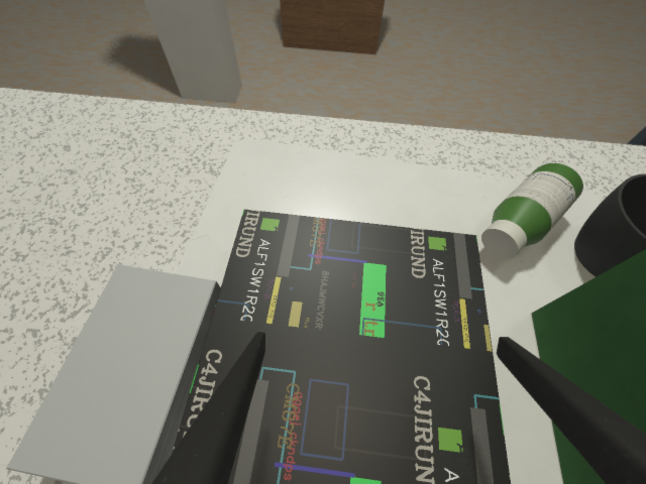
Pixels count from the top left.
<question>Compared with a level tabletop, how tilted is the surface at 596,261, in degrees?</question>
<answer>76°</answer>
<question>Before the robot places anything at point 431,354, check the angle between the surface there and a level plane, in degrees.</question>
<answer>0°</answer>
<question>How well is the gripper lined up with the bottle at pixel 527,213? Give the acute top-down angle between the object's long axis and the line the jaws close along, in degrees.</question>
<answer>43°</answer>
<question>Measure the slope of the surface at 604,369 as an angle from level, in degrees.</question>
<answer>90°</answer>
